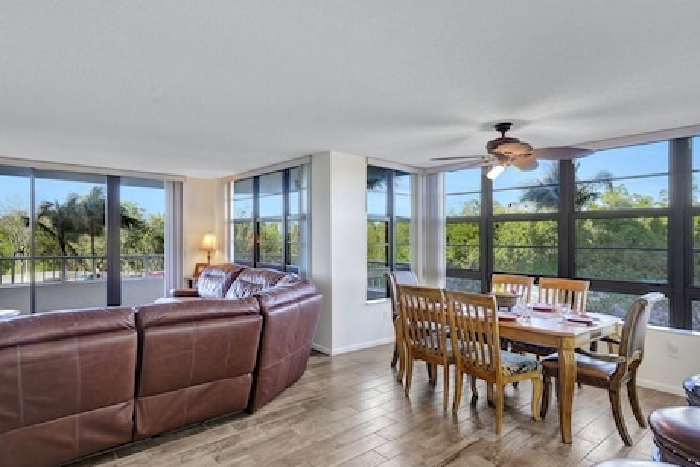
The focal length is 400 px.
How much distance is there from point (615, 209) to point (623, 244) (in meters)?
0.38

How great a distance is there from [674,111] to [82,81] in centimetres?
445

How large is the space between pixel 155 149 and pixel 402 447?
4.16 meters

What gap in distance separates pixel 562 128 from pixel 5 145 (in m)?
5.87

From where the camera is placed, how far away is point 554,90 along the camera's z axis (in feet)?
9.42

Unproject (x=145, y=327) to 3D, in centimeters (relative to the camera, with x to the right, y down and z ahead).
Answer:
(-127, 58, 235)

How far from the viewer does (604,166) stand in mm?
4457

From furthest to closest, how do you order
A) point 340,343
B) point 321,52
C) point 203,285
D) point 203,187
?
point 203,187 → point 203,285 → point 340,343 → point 321,52

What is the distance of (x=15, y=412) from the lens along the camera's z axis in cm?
196

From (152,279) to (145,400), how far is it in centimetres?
481

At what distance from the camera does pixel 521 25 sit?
201cm

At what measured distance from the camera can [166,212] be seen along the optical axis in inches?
259

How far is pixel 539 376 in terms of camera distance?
3056mm

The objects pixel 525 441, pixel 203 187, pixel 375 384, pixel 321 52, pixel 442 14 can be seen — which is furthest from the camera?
pixel 203 187

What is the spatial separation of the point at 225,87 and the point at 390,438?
8.81 feet

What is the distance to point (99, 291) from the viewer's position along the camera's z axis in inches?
246

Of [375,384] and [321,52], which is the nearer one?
[321,52]

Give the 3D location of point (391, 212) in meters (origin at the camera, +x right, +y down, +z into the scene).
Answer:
(0.56, -0.28, 5.60)

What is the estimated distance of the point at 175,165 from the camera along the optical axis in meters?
5.66

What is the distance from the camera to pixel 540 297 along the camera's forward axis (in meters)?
4.35

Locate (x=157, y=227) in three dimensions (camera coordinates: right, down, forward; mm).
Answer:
(-3363, -95, 6710)

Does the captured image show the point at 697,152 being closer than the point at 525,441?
No

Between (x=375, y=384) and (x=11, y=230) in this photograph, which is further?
(x=11, y=230)
